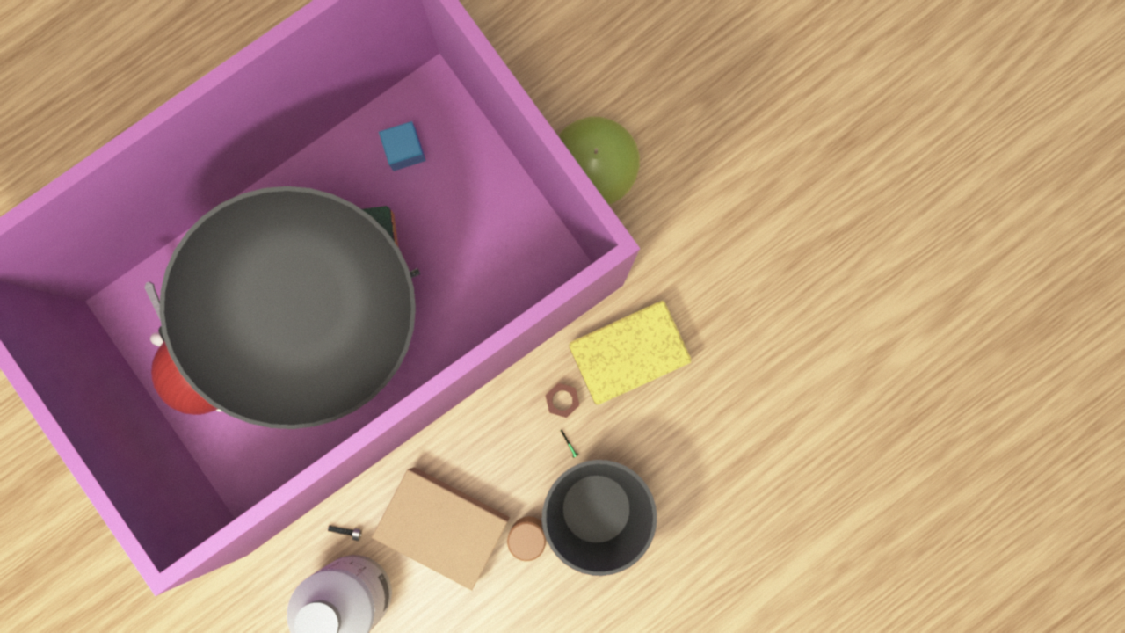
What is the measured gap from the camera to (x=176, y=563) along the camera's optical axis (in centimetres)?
75.8

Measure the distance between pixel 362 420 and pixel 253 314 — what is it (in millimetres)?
162

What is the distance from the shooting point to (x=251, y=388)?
0.86 metres

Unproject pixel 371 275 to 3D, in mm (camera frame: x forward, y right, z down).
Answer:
(862, -138, -30)

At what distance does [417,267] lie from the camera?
993mm

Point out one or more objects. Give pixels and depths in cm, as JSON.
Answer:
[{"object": "bottle", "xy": [341, 598], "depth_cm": 85.1}, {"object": "cylinder", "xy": [526, 539], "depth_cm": 92.1}]

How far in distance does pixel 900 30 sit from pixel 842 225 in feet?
0.57

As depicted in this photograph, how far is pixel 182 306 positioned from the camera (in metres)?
0.83

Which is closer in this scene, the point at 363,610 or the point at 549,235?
the point at 363,610

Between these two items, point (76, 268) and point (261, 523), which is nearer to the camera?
point (261, 523)

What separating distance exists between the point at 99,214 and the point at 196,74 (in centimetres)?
20.9

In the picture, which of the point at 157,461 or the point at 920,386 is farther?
the point at 920,386

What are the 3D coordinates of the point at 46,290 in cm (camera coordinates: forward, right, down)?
(91.2, -39.5, -2.0)

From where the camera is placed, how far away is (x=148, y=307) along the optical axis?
3.248 feet

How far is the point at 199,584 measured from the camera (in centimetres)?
97.4

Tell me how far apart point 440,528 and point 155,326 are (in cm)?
29.4

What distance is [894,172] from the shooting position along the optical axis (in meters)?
1.00

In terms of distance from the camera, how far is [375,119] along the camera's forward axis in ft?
3.29
